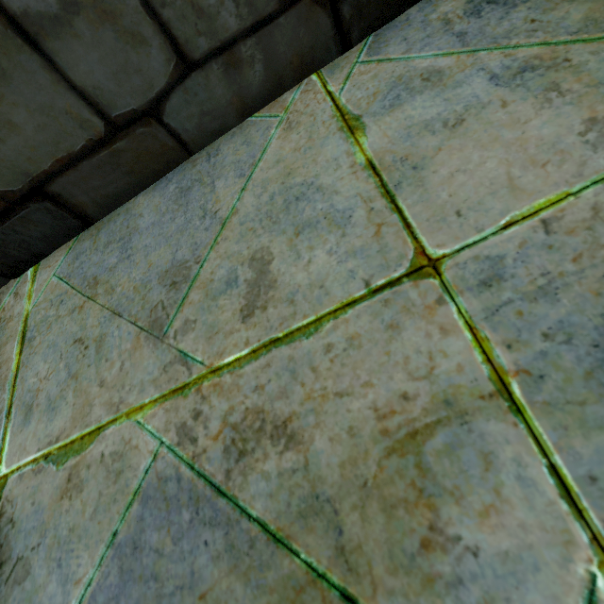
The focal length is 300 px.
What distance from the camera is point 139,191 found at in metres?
1.03

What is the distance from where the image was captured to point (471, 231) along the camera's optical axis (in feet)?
1.82

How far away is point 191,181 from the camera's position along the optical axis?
0.94 m

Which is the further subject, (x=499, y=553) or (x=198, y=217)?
(x=198, y=217)

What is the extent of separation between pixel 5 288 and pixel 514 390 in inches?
64.0

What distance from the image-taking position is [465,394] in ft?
1.54

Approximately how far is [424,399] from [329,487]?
0.69 ft

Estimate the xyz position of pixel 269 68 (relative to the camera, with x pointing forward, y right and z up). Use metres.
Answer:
(0.85, -0.09, 0.66)

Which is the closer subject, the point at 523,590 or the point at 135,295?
the point at 523,590

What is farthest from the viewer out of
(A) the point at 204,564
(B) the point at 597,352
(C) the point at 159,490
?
(C) the point at 159,490

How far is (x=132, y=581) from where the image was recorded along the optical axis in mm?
563

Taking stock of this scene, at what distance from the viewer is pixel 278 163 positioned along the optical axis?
820 millimetres

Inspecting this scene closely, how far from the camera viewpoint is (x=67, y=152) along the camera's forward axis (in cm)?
86

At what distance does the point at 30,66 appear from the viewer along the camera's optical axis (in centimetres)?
70

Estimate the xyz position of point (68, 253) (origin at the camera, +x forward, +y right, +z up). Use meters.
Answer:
(1.07, -0.83, 0.17)

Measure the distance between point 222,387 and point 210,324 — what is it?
15 centimetres

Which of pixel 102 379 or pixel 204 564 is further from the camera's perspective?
pixel 102 379

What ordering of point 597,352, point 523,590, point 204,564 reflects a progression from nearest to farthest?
1. point 523,590
2. point 597,352
3. point 204,564

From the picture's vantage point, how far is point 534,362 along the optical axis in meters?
0.45

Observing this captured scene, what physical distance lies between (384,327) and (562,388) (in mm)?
263

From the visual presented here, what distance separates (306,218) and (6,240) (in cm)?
106

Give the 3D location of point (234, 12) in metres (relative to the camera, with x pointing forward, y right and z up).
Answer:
(0.73, -0.16, 0.70)

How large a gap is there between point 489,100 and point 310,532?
0.90 meters
